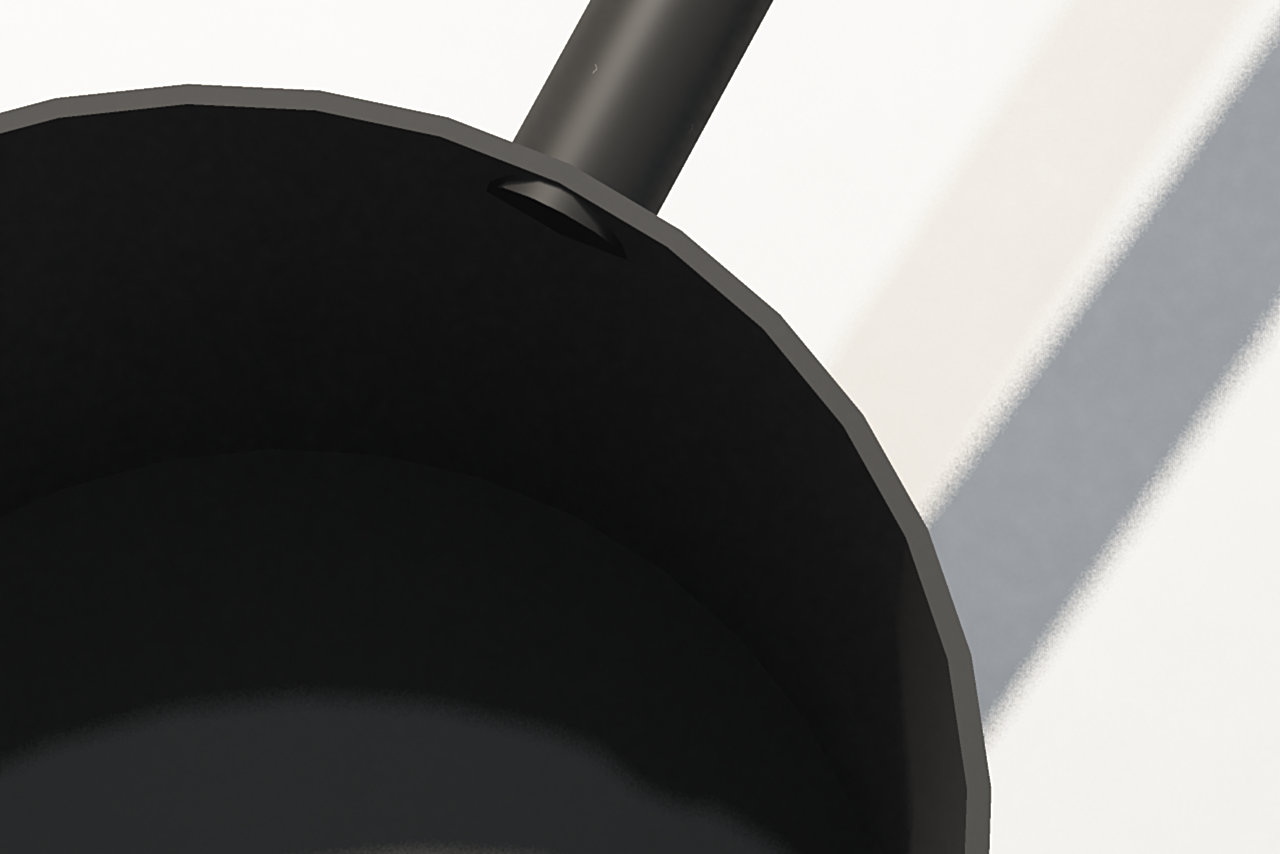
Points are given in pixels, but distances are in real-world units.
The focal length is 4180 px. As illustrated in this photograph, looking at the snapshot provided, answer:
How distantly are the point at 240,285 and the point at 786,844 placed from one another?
117 millimetres

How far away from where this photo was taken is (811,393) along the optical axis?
1.745 ft

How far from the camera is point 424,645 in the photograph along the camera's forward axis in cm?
63.6

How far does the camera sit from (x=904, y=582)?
1.744 ft

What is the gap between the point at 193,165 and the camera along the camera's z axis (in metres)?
0.563

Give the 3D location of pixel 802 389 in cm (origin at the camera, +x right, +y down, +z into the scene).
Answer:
(2.1, -0.5, 53.4)

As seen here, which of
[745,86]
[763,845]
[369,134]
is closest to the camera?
[369,134]

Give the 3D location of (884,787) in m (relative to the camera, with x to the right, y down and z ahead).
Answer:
(0.035, 0.051, 0.591)

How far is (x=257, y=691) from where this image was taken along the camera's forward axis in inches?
24.93

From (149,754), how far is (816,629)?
0.107 m

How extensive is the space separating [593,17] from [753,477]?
2.76 inches

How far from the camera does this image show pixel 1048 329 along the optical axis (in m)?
0.659

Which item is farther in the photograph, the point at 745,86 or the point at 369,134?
the point at 745,86

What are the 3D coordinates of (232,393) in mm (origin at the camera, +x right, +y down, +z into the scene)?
(-61, -5, 629)

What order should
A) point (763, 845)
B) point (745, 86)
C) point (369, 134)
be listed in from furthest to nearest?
point (745, 86) → point (763, 845) → point (369, 134)

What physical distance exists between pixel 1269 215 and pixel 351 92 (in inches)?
5.87

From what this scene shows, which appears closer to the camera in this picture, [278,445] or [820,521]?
[820,521]

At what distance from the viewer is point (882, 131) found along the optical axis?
26.49 inches

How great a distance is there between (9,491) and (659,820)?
112 millimetres

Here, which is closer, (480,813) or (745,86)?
(480,813)

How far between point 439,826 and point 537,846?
0.049 ft

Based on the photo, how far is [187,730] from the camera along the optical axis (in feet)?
2.071

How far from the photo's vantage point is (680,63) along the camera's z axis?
0.547 m
